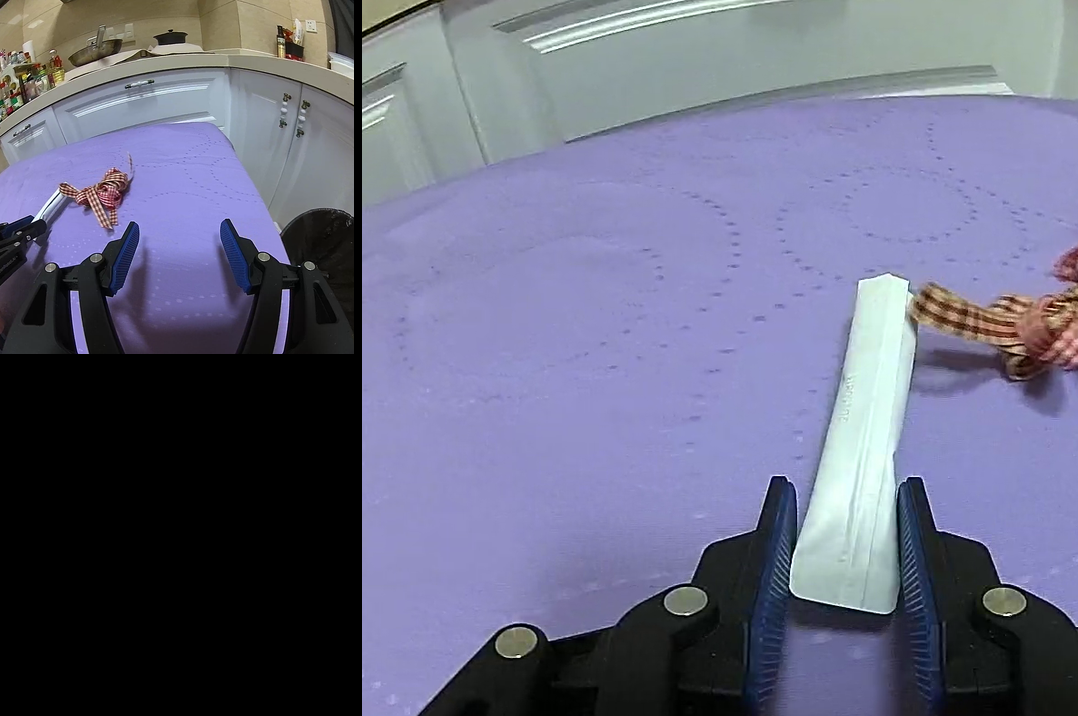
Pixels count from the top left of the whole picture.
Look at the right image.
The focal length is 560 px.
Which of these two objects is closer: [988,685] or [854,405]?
[988,685]

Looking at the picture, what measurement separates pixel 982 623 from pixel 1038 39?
2.837 ft

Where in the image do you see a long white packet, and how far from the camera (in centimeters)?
[869, 390], 13.4 centimeters

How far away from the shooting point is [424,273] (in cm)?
26.4

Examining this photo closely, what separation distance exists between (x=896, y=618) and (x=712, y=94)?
0.618 metres

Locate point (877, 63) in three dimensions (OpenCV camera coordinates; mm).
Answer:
(182, -377, 622)

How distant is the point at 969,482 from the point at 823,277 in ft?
0.318

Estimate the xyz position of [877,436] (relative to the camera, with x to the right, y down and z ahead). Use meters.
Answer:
(0.036, 0.018, 0.125)

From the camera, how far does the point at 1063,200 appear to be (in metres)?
0.217

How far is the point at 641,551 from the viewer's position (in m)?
0.142

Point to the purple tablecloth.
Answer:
[485,427]

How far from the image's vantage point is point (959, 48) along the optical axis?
0.626 meters

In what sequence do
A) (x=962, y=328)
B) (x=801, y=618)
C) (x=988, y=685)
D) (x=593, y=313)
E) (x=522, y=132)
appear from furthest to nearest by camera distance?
1. (x=522, y=132)
2. (x=593, y=313)
3. (x=962, y=328)
4. (x=801, y=618)
5. (x=988, y=685)

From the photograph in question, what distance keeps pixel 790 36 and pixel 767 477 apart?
593 millimetres

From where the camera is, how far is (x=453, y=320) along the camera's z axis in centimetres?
23.1

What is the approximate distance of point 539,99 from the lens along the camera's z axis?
0.571 m

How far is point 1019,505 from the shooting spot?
12.9cm

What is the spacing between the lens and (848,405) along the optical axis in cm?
13.4

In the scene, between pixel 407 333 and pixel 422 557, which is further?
pixel 407 333
